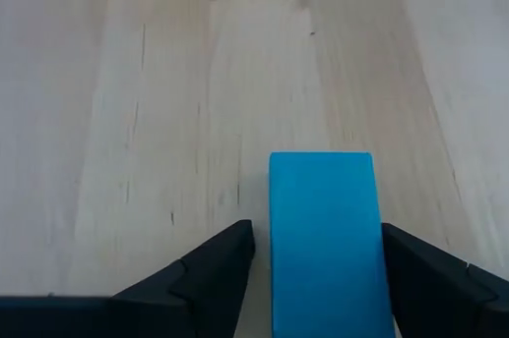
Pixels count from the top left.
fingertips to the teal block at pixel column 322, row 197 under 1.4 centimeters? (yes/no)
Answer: no
